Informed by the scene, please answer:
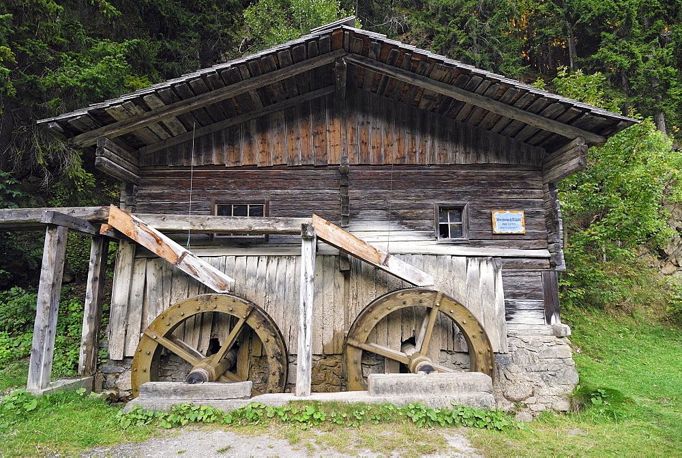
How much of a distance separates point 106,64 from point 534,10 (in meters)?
19.3

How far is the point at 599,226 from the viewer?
35.4 feet

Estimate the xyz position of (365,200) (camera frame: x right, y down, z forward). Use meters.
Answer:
(0.42, -0.50, 6.30)

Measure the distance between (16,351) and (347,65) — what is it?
7477mm

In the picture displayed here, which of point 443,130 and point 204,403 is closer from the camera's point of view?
point 204,403

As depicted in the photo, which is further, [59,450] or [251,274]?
[251,274]

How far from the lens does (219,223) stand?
205 inches

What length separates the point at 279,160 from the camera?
630cm

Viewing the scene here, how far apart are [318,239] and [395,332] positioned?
77.5 inches

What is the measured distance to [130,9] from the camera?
9.95 metres

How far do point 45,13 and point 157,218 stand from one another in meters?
6.17

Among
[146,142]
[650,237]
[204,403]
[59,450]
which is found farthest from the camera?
[650,237]

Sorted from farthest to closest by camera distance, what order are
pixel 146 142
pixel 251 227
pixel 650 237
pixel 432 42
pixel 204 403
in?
pixel 432 42 → pixel 650 237 → pixel 146 142 → pixel 251 227 → pixel 204 403

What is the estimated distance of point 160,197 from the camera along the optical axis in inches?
246

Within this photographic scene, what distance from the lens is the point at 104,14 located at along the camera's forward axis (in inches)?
345

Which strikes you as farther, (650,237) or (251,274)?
(650,237)

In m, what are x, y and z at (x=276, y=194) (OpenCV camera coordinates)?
(-1.12, -0.60, 6.28)

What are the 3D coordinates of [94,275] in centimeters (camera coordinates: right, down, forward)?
(-395, 74, 582)

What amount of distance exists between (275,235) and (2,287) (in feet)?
22.2

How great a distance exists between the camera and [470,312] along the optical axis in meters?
5.62

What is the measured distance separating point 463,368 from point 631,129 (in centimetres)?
1021

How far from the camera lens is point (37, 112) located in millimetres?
8672

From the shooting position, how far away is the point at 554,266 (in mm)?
6125
